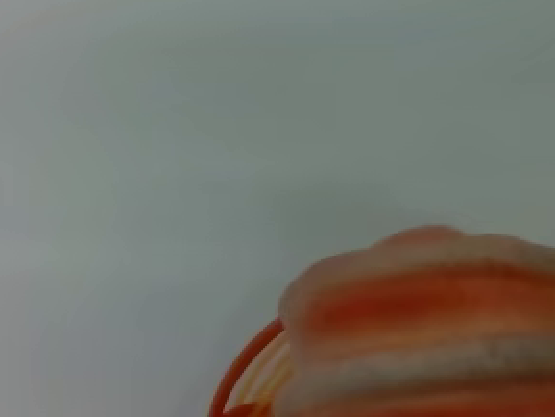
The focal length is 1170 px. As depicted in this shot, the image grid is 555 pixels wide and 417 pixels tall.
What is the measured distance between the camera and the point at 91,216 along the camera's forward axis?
1.184ft

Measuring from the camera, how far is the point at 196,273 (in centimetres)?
34.1

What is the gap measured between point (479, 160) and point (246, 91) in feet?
0.26

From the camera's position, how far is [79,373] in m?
0.34

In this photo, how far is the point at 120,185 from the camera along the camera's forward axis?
363mm

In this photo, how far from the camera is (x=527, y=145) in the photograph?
0.33m

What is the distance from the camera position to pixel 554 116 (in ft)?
1.08

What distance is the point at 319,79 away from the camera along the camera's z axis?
0.36m

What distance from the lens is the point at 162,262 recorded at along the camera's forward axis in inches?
13.64

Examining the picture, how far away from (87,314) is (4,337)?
27mm

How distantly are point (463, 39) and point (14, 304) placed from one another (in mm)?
157

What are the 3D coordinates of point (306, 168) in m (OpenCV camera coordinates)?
(0.009, -0.012, 0.346)

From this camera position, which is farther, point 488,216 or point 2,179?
point 2,179

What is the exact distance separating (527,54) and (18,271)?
0.17m

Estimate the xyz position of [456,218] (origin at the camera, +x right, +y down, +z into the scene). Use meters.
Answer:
(0.049, 0.003, 0.324)

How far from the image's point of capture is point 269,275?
1.095 feet

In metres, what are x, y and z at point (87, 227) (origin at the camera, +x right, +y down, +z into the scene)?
(-0.059, 0.006, 0.359)

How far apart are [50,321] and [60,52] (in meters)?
0.10

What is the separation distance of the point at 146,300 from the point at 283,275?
0.04m
